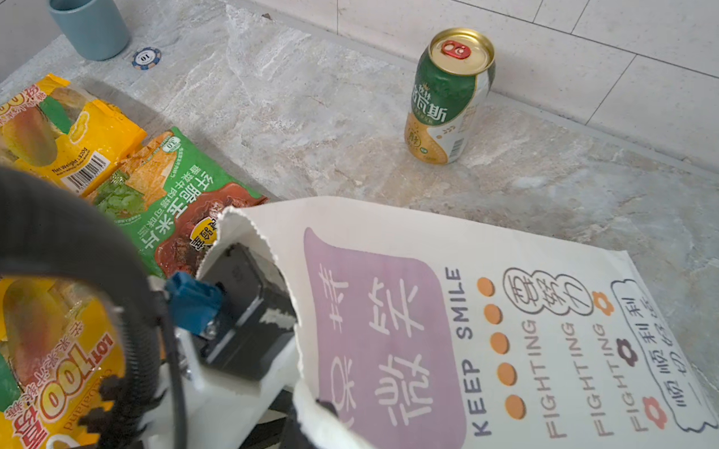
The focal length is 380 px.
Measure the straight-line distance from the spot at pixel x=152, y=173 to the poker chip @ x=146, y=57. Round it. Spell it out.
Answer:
twenty-three centimetres
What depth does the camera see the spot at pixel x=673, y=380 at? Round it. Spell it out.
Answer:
twenty centimetres
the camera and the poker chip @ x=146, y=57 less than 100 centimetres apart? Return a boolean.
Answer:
true
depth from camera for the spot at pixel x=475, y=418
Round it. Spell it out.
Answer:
fifteen centimetres
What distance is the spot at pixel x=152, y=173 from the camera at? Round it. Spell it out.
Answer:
thirty-six centimetres
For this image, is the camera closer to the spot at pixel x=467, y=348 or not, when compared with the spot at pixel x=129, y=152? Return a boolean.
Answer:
true
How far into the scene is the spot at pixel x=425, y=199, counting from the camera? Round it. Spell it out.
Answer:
forty centimetres
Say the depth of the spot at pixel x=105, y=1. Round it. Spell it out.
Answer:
forty-five centimetres
